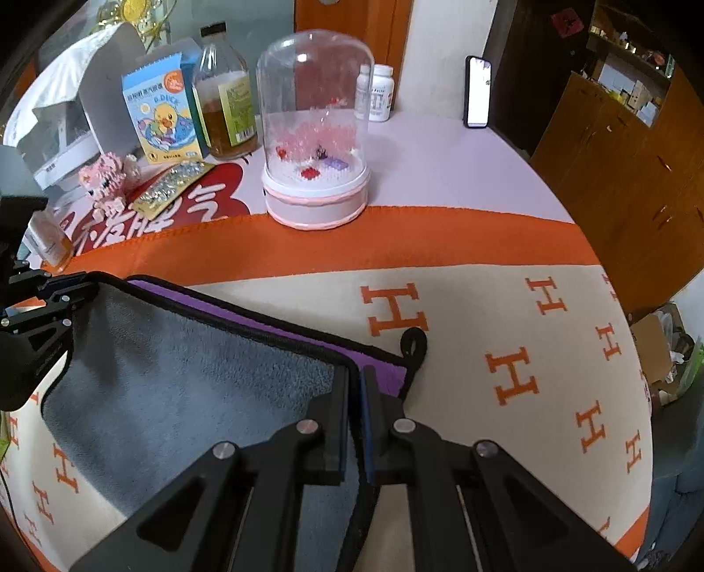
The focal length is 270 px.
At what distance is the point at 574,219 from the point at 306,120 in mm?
1941

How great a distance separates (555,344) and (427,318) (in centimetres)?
14.2

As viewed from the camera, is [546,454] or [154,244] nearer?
[546,454]

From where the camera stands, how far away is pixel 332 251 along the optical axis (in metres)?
0.236

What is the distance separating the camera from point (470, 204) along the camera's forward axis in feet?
0.950

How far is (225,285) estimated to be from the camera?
21.2cm

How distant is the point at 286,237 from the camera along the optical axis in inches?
9.49

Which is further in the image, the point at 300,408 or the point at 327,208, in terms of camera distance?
the point at 327,208

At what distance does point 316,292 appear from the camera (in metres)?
0.215

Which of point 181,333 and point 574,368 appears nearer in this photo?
point 181,333

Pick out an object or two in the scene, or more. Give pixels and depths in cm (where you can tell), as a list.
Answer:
- blue duck box (161,115): 23.1 cm
- phone (478,93): 36.6 cm
- glass dome ornament (315,145)

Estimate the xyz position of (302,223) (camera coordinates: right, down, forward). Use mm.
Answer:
(-47, -73, 239)

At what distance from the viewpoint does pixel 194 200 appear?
0.870 ft

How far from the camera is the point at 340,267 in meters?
0.229

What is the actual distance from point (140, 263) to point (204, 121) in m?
0.194

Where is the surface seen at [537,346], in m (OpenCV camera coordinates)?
(0.172, 0.041, 0.205)

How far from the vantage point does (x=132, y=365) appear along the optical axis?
0.157 meters

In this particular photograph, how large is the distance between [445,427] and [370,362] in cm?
7.4
